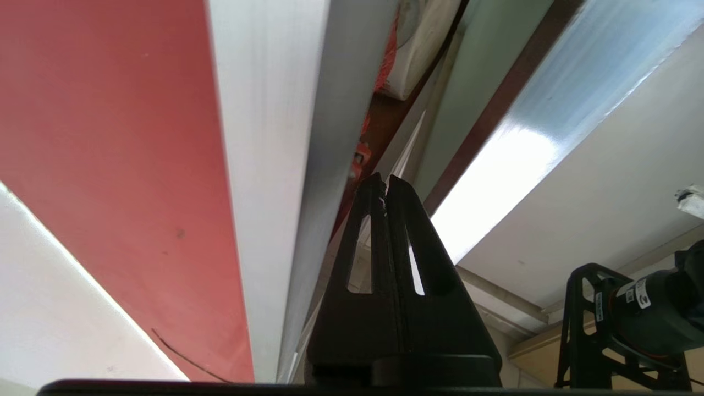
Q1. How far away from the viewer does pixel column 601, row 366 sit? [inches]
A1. roughly 16.8 inches

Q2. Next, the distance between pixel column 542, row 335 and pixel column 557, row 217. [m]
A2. roughly 0.570 metres

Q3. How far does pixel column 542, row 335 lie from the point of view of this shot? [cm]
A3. roughly 127.5 centimetres

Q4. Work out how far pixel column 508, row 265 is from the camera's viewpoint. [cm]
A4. roughly 117.3 centimetres

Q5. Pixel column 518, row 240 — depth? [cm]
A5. roughly 106.9 centimetres

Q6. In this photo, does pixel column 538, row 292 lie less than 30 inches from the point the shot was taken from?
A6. no

